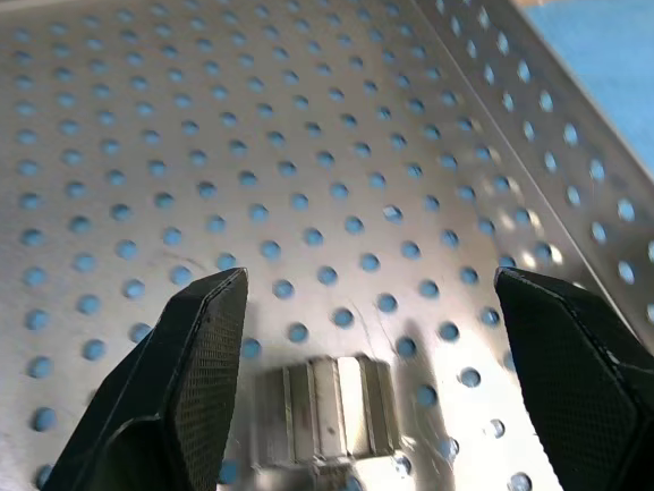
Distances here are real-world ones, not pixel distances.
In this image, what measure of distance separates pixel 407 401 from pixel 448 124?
0.380 ft

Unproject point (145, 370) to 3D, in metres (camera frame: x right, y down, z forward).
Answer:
(-0.026, 0.018, 0.063)

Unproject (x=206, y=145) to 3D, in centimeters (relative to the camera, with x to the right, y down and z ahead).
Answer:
(-4.8, -4.0, 17.8)

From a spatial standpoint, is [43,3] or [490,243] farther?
[43,3]

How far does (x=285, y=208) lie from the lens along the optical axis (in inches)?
6.56

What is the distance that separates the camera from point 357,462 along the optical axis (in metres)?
0.13

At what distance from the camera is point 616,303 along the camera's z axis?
0.493 feet

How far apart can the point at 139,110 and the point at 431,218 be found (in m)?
0.13

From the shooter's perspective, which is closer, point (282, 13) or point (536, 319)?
point (536, 319)

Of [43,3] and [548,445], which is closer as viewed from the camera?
[548,445]

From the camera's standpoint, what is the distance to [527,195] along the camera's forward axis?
0.561 ft

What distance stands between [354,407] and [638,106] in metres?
0.19

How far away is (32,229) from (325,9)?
0.547ft

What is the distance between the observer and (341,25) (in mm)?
217

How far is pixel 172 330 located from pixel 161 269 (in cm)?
8.8

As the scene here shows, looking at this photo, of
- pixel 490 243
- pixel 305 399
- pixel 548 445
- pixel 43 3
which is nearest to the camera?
pixel 548 445

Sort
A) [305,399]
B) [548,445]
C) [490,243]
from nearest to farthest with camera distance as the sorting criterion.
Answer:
[548,445] < [305,399] < [490,243]

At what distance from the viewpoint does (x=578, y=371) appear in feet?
0.23

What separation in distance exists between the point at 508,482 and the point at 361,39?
0.623 ft

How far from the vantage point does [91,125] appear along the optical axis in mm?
180

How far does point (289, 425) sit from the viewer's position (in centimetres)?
12.8

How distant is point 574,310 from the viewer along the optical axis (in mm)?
74

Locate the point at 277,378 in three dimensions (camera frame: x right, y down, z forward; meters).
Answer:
(-0.015, 0.040, 0.134)
